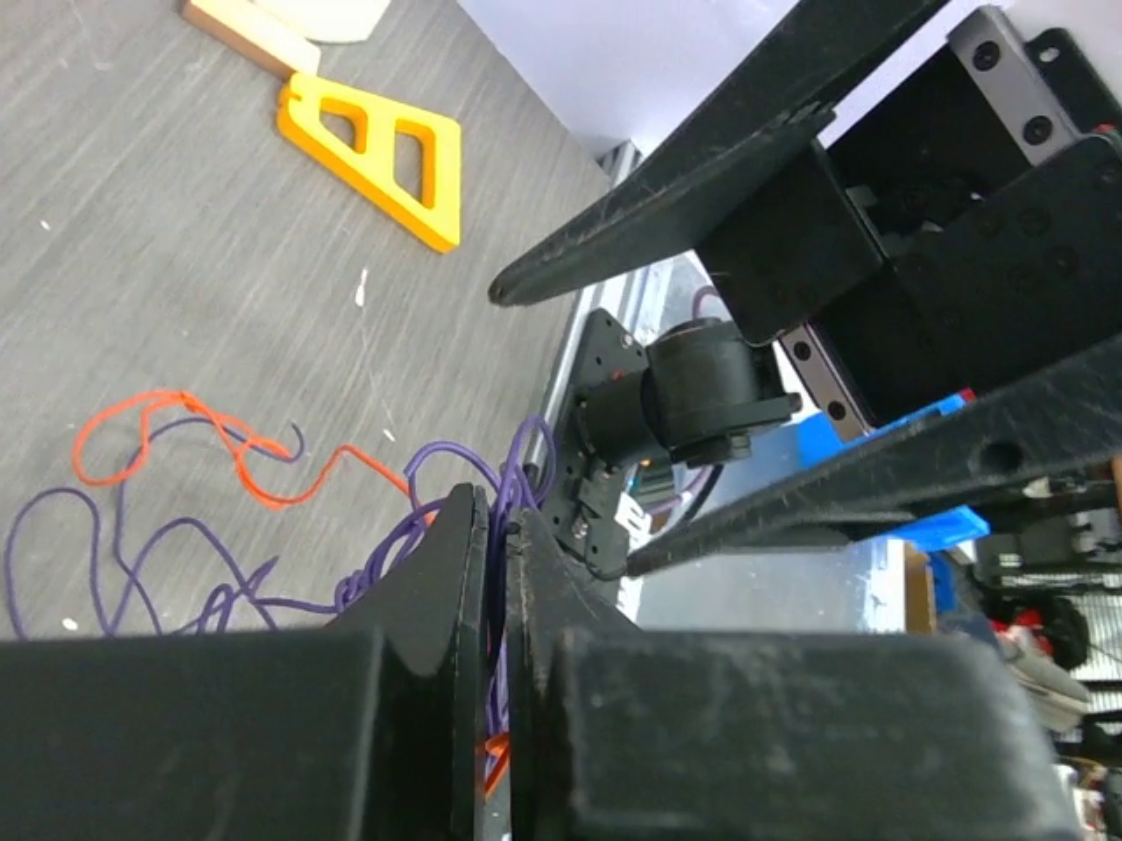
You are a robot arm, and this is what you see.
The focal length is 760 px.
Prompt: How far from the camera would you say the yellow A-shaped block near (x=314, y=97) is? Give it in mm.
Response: 441

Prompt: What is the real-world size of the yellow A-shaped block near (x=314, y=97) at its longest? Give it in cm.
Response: 12.3

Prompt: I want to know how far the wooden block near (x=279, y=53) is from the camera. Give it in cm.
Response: 43.3

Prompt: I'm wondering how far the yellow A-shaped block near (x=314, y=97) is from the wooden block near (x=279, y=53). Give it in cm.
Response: 3.0

